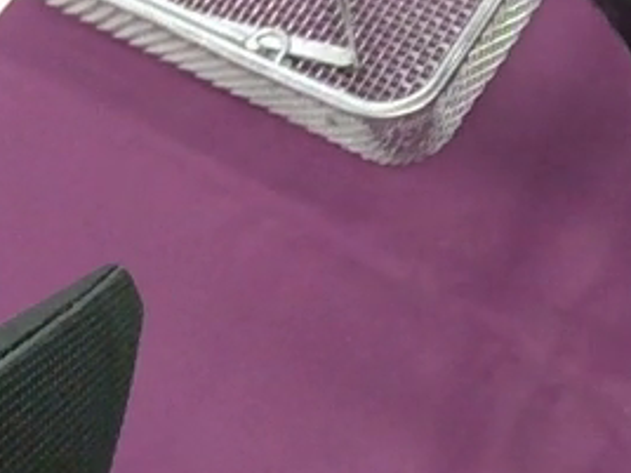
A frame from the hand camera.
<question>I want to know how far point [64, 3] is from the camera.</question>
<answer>46.2 cm</answer>
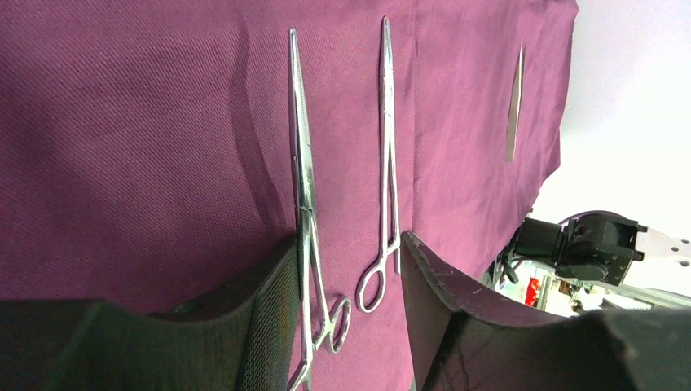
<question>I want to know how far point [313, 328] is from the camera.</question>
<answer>16.8 cm</answer>
